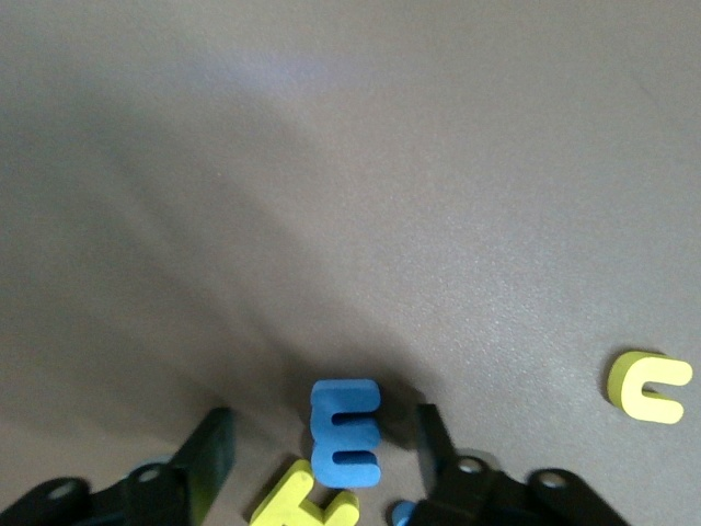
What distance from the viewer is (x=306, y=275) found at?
5.82 inches

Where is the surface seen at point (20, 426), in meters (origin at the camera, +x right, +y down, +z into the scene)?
(-0.117, 0.057, 0.148)

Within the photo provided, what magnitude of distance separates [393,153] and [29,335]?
0.461 feet

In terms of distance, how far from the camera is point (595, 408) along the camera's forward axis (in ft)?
0.51

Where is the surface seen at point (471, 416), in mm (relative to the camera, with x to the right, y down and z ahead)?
(44, 56, 155)

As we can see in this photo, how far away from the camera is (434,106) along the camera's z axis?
145 mm

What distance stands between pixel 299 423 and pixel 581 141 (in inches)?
5.56

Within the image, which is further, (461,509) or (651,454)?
(651,454)

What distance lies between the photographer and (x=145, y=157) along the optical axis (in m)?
0.14

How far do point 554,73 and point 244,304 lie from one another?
13.4cm

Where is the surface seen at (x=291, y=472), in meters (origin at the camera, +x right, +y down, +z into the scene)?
(-0.021, 0.073, 0.148)

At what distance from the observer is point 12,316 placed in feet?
0.47

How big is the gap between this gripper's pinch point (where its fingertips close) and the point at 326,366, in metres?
0.03

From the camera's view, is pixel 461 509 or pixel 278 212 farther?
pixel 278 212

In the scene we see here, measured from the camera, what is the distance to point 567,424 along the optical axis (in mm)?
157

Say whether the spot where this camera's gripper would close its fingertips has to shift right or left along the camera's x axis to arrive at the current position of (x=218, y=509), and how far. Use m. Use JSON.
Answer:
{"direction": "left", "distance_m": 0.038}

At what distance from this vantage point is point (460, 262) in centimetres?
15.0

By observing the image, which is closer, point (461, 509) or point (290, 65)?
point (461, 509)

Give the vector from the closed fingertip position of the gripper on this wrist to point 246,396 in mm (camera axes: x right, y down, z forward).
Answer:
(-27, -13, -13)

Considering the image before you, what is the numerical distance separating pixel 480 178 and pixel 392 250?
0.04m

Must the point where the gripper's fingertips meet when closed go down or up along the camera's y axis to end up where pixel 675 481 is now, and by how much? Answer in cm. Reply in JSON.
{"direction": "down", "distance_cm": 2.3}

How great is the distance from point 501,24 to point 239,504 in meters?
0.19

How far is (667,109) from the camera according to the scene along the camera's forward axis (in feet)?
0.49

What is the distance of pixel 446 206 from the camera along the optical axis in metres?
0.15

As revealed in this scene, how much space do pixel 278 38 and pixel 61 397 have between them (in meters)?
0.14
